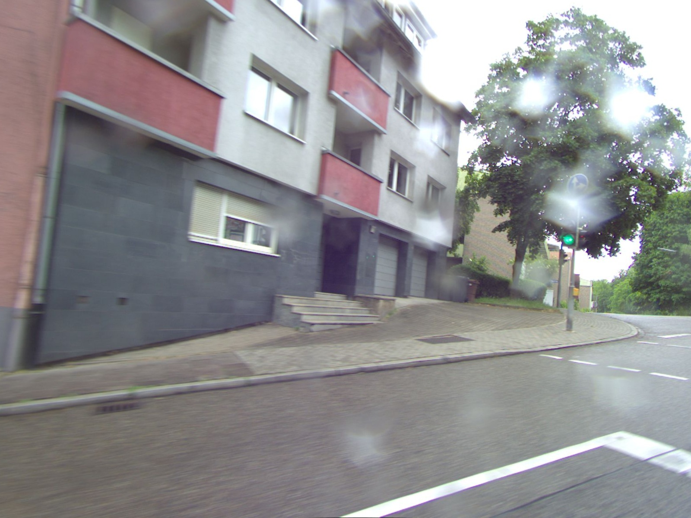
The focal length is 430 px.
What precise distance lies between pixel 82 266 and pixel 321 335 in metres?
4.56

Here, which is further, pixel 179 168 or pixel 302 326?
pixel 302 326

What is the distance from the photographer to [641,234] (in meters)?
56.0

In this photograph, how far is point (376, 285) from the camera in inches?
596

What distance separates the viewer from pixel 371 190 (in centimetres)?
1320

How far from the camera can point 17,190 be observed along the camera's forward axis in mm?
6523

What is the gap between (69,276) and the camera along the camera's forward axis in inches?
268

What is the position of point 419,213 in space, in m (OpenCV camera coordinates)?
(2.89, -1.68, 16.37)

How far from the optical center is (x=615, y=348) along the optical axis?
28.7 feet

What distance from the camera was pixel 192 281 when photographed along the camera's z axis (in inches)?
337

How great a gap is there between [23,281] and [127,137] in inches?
108

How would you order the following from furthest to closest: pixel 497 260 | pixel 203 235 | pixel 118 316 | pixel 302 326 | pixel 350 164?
pixel 497 260
pixel 350 164
pixel 302 326
pixel 203 235
pixel 118 316

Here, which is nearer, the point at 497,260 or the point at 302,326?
the point at 302,326

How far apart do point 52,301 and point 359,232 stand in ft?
27.6

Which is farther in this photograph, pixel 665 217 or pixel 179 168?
pixel 665 217

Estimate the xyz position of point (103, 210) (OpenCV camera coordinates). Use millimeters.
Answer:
(-3973, -778, 7185)

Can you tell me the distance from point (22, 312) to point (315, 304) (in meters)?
5.89

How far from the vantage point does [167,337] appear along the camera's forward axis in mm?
8313

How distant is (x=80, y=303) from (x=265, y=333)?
11.6ft

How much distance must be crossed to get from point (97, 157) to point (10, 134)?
111 centimetres

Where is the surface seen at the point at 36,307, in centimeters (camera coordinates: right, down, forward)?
(-463, 70, 657)

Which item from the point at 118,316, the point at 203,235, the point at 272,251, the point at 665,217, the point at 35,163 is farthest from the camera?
the point at 665,217

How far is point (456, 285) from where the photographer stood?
1764cm
